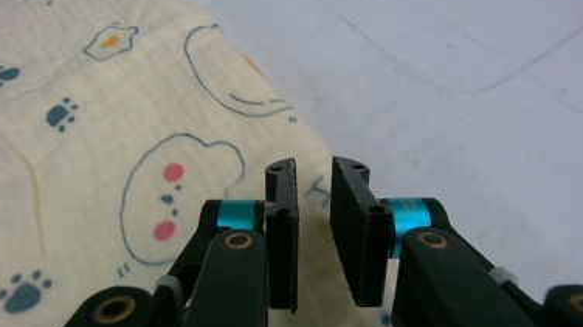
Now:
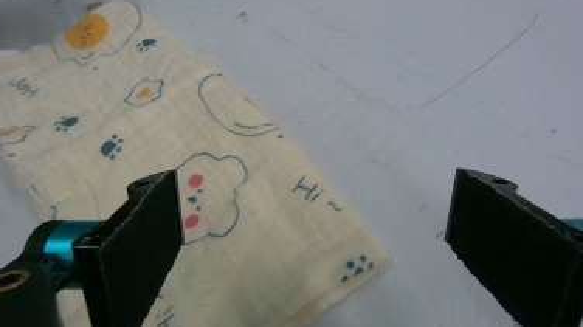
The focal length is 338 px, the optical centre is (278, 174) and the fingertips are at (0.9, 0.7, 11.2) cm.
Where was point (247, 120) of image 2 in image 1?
[248, 92]
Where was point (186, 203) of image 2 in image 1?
[158, 204]
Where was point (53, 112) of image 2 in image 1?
out of view
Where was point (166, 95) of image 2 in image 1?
[140, 48]
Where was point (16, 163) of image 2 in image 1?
out of view
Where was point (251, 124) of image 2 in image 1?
[254, 99]
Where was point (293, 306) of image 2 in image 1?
out of view
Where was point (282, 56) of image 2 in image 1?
[299, 7]
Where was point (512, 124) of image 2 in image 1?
out of view
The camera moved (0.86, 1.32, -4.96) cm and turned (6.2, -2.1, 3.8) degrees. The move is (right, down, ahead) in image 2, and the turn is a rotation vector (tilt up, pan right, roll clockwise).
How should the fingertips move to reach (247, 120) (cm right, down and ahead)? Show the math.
Match in image 1: (248, 92)
Lens distortion: small
Without the rotation = (248, 92) rotated by (-6.2, 2.1, -3.8) degrees = (257, 132)
Parallax in y = 132 - 120 = 12 px
Pixels from centre = 132 - 174 = -42 px
Depth = (focal length * move down - pixels from centre * move ahead) / parallax = (338 * 1.32 - (-42) * (-4.96)) / 12 = (446.16 - 208.32) / 12 = 237.84 / 12 = 19.8 cm
Right of the camera = (x - centre x) * depth / focal length = (247 - 278) * 19.8 / 338 = -1.8 cm
Down from the camera = (y - centre y) * depth / focal length = (120 - 174) * 19.8 / 338 = -3.2 cm
Offset = (right, down, depth) - fingertips = (-1.8, -3.2, 19.8) - (0.9, 0.7, 11.2) = (-2.7, -3.9, 8.6) cm
Between the fingers? no
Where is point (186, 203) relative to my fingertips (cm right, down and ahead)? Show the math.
Match in image 1: (158, 204)
Lens distortion: small
Without the rotation = (158, 204) rotated by (-6.2, 2.1, -3.8) degrees = (173, 248)
Parallax in y = 248 - 203 = 45 px
Pixels from centre = 248 - 174 = 74 px
Depth = (focal length * move down - pixels from centre * move ahead) / parallax = (338 * 1.32 - 74 * (-4.96)) / 45 = (446.16 - (-367.04)) / 45 = 813.2 / 45 = 18.1 cm
Right of the camera = (x - centre x) * depth / focal length = (186 - 278) * 18.1 / 338 = -4.9 cm
Down from the camera = (y - centre y) * depth / focal length = (203 - 174) * 18.1 / 338 = 1.6 cm
Offset = (right, down, depth) - fingertips = (-4.9, 1.6, 18.1) - (0.9, 0.7, 11.2) = (-5.8, 0.9, 6.9) cm
Between the fingers? no
